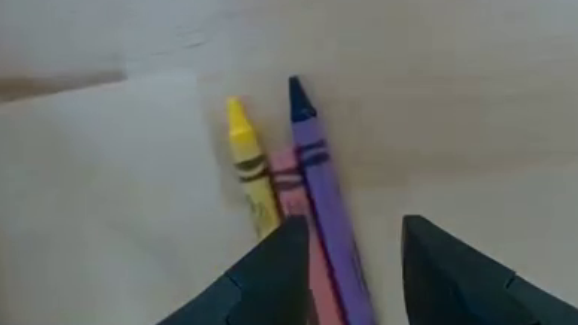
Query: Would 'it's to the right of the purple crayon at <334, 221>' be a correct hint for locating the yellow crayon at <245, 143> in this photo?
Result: no
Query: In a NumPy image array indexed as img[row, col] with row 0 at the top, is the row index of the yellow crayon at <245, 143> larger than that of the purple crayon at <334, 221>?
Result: no
